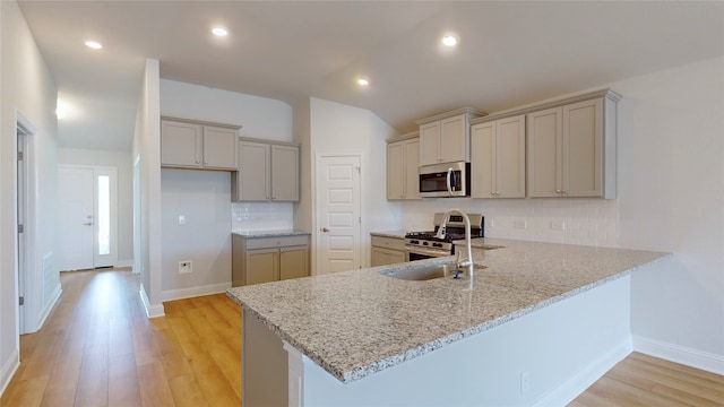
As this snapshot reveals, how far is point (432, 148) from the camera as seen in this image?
438 centimetres

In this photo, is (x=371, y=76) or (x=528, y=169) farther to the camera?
(x=371, y=76)

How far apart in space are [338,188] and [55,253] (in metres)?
4.18

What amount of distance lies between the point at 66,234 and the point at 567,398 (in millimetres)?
8400

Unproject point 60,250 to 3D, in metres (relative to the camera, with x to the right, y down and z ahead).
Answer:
(-5.67, 0.88, 6.62)

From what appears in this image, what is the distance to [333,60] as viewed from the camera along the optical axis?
12.7ft

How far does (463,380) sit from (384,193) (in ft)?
12.4

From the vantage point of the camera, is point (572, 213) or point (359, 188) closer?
point (572, 213)

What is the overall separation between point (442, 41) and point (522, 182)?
1590mm

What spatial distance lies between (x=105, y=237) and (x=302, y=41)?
640cm

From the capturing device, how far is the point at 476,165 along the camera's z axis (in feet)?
13.0

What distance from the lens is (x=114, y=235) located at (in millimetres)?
7246

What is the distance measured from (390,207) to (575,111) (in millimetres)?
2770

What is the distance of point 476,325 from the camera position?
3.81ft

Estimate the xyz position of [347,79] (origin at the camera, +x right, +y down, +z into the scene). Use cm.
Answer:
(-18, -154, 437)

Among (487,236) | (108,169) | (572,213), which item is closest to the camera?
(572,213)

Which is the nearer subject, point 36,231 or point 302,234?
point 36,231

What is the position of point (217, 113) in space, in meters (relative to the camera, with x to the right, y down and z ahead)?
(-2.01, -1.25, 4.89)

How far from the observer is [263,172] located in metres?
4.97

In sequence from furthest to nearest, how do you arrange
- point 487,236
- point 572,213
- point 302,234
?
point 302,234 > point 487,236 > point 572,213

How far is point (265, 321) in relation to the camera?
48.1 inches

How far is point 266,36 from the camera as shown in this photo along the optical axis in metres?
3.34

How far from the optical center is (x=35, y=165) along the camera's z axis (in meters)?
3.57
